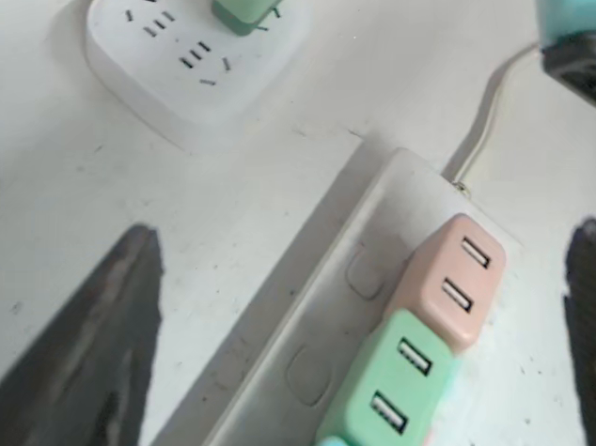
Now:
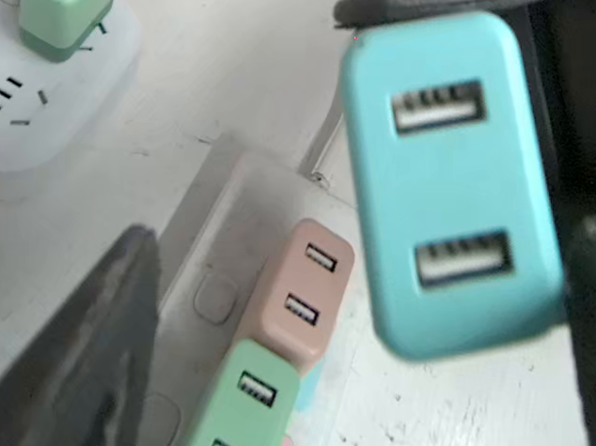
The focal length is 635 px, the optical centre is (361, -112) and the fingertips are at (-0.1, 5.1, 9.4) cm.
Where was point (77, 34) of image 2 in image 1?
[260, 12]
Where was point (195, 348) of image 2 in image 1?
[345, 316]
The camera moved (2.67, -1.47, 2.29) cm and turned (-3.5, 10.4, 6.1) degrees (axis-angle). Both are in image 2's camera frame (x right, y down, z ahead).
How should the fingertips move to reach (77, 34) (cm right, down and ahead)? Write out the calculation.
Match in image 1: (260, 12)
Lens distortion: small
With the camera's turn undone = (260, 12) rotated by (3.5, -10.4, -6.1) degrees = (151, -7)
Parallax in x = 151 - 77 = 74 px
Pixels from centre = 151 - 361 = -210 px
Depth = (focal length * move right - pixels from centre * move ahead) / parallax = (635 * 2.67 - (-210) * 2.29) / 74 = (1695.45 - (-480.9)) / 74 = 2176.35 / 74 = 29.4 cm
Right of the camera ≈ -13.2 cm
Down from the camera ≈ 6.4 cm
From the fingertips = (right, down, depth) - fingertips = (-13.2, 6.4, 29.4) - (-0.1, 5.1, 9.4) = (-13.1, 1.3, 20.0) cm
Is that point where the fingertips would close? no
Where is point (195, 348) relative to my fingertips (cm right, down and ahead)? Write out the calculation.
Match in image 1: (345, 316)
Lens distortion: small
With the camera's turn undone = (345, 316) rotated by (3.5, -10.4, -6.1) degrees = (274, 273)
Parallax in x = 274 - 195 = 79 px
Pixels from centre = 274 - 361 = -87 px
Depth = (focal length * move right - pixels from centre * move ahead) / parallax = (635 * 2.67 - (-87) * 2.29) / 79 = (1695.45 - (-199.23)) / 79 = 1894.68 / 79 = 24.0 cm
Right of the camera ≈ -6.3 cm
Down from the camera ≈ 16.3 cm
From the fingertips = (right, down, depth) - fingertips = (-6.3, 16.3, 24.0) - (-0.1, 5.1, 9.4) = (-6.2, 11.2, 14.6) cm
Is that point where the fingertips would close? no
